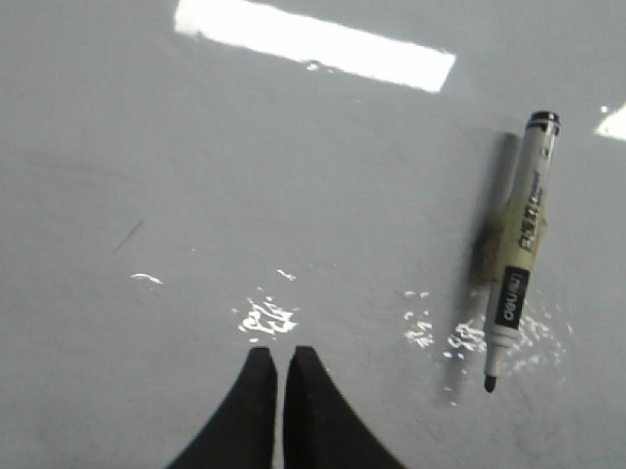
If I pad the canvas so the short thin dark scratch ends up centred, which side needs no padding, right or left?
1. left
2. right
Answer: 2
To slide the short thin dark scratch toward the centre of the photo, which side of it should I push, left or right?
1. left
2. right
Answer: 1
